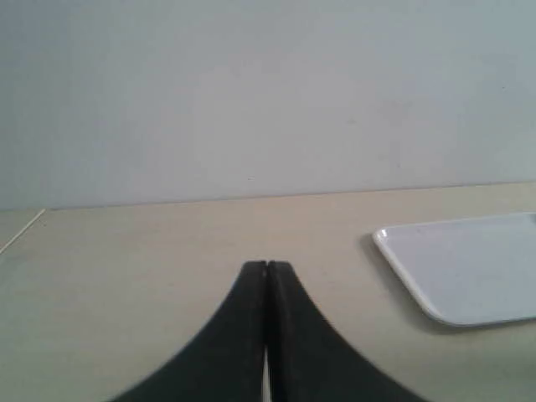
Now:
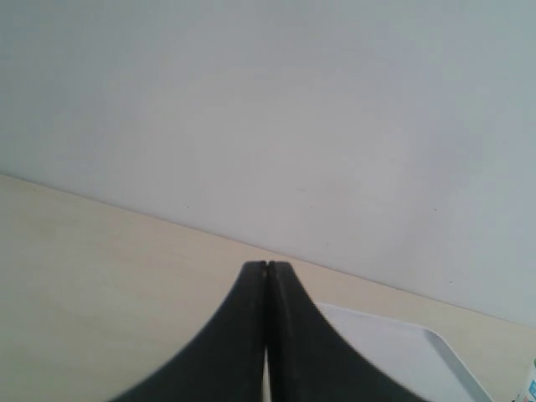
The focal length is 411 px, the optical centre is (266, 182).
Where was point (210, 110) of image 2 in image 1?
[231, 78]
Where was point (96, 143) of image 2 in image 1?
[144, 151]
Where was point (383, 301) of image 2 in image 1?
[477, 202]
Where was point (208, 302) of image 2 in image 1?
[294, 260]
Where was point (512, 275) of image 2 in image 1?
out of view
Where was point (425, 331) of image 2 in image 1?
[530, 215]
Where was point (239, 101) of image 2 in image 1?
[255, 58]
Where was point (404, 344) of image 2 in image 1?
[511, 238]
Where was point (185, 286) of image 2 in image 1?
[268, 252]
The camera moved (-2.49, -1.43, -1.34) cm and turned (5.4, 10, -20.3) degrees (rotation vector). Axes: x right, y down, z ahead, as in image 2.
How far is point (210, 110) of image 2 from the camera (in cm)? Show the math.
In image 1: (231, 78)
Lens distortion: small
Without the rotation = (231, 78) rotated by (-5.4, -10, 20.3) degrees = (192, 98)
Shift in x = 192 - 210 = -18 px
Pixels from centre = 192 - 266 = -74 px
Depth = (focal length * move right - pixels from centre * move ahead) / shift = (411 * (-2.49) - (-74) * (-1.34)) / (-18) = (-1023.39 - 99.16) / (-18) = -1122.55 / (-18) = 62.4 cm
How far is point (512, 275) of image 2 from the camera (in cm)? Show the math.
In image 1: out of view, so can't triangulate
Depth ≈ 74.3 cm
